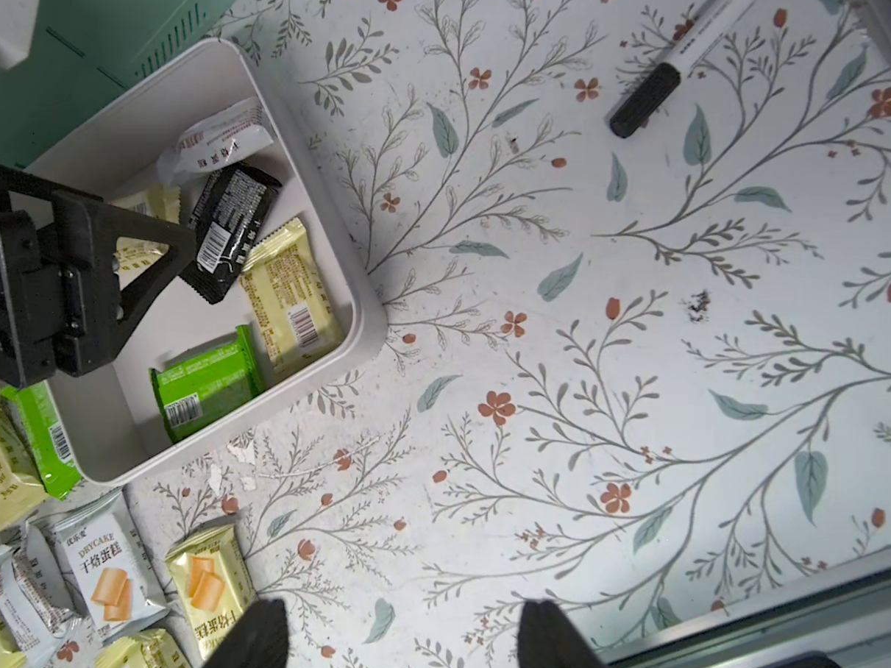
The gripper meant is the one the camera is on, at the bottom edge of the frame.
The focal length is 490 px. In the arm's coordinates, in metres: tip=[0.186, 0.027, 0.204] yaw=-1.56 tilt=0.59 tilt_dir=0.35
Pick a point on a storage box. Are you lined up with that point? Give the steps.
Storage box: at (330, 224)
Where the gripper would land: (482, 468)
Gap right in the image ≈ -0.086 m
Gap up in the image ≈ 0.131 m
Image right, in the arm's axes = (cos(yaw), sin(yaw)) = (cos(-1.56), sin(-1.56)) = (0.011, -1.000)
Image up, in the arm's axes = (-sin(yaw), cos(yaw)) = (1.000, 0.011)
Move = gap right × image right + gap up × image up = -0.086 × (0.011, -1.000) + 0.131 × (1.000, 0.011) = (0.130, 0.087) m
Goal = tip + move = (0.186, 0.027) + (0.130, 0.087) = (0.316, 0.114) m
Length of the move = √(0.130² + 0.087²) = 0.156 m
Lined up (within 0.02 m)? 0.156 ≥ 0.02, so no
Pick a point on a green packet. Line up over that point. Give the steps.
Green packet: at (204, 382)
Where the gripper would land: (482, 468)
Gap right in the image ≈ -0.172 m
Gap up in the image ≈ 0.046 m
Image right, in the arm's axes = (cos(yaw), sin(yaw)) = (cos(-1.56), sin(-1.56)) = (0.011, -1.000)
Image up, in the arm's axes = (-sin(yaw), cos(yaw)) = (1.000, 0.011)
Move = gap right × image right + gap up × image up = -0.172 × (0.011, -1.000) + 0.046 × (1.000, 0.011) = (0.044, 0.173) m
Goal = tip + move = (0.186, 0.027) + (0.044, 0.173) = (0.230, 0.200) m
Length of the move = √(0.044² + 0.173²) = 0.179 m
Already lined up (within 0.02 m)? 0.179 ≥ 0.02, so no
